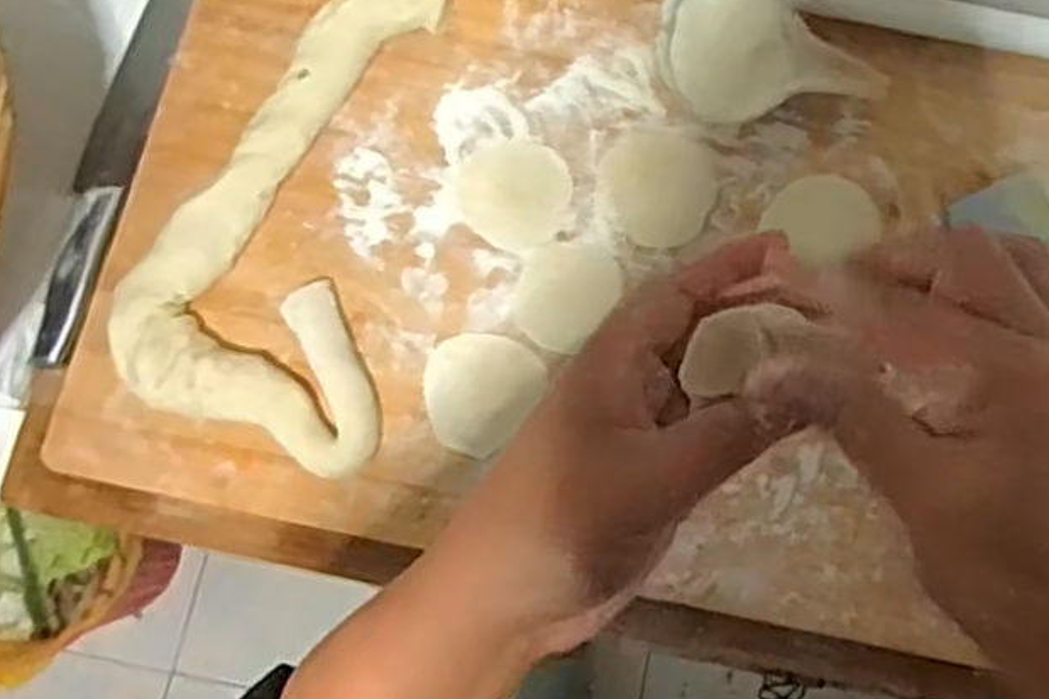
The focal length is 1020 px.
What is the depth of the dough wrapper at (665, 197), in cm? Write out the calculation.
Opposite edges: (659, 126), (659, 252)
True size ≈ 8.4 cm
Apparent size = 252 − 126 = 126 px
Depth = focal length × true size ÷ apparent size = 1020 × 8.4 ÷ 126 = 68.0 cm
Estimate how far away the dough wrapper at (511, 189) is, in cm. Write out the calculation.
Opposite edges: (448, 189), (574, 189)
True size ≈ 8.3 cm
Apparent size = 574 − 448 = 126 px
Depth = focal length × true size ÷ apparent size = 1020 × 8.3 ÷ 126 = 67.2 cm
